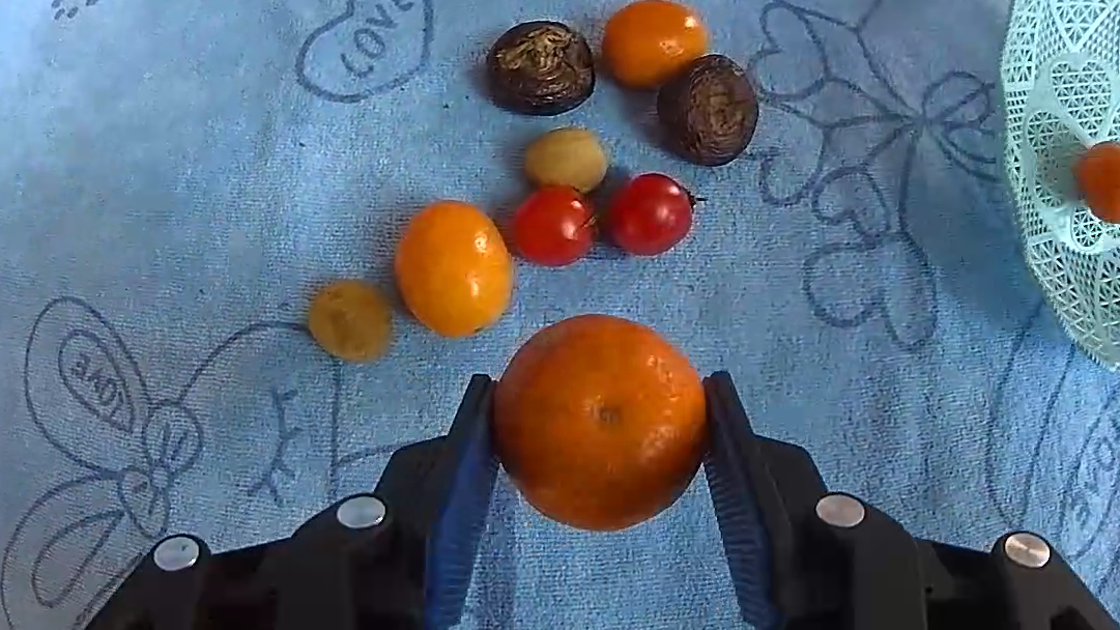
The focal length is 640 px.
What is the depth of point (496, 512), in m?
0.189
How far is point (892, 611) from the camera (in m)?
0.056
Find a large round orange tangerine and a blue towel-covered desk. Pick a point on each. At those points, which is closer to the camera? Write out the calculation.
Large round orange tangerine: at (602, 421), depth ≈ 10.1 cm
Blue towel-covered desk: at (193, 124), depth ≈ 22.3 cm
Depths: 10.1 < 22.3
Answer: large round orange tangerine
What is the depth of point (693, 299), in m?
0.225
